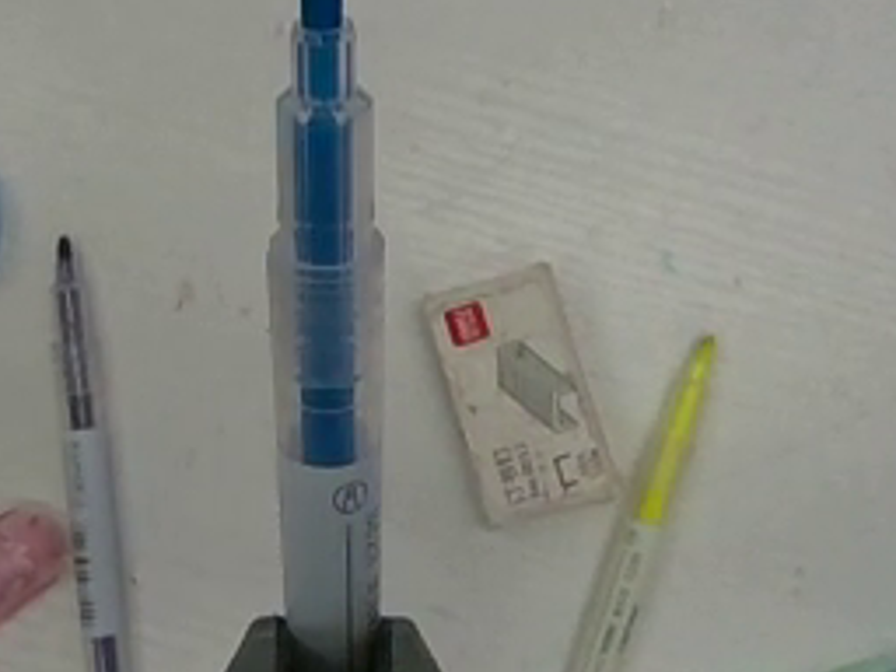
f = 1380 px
If the blue marker at (330, 257) stays put, which way does the eraser at (530, 432) go to reach it, right or left?
Answer: Left
Is the width of the eraser at (530, 432) shorter than 10 mm? (yes/no)
Answer: No
In the image, to move the eraser at (530, 432) to the blue marker at (330, 257), is the direction down or up?
Answer: Up
Depth from the camera, the blue marker at (330, 257) as reference: is the eraser at (530, 432) closer or farther?
Answer: Farther
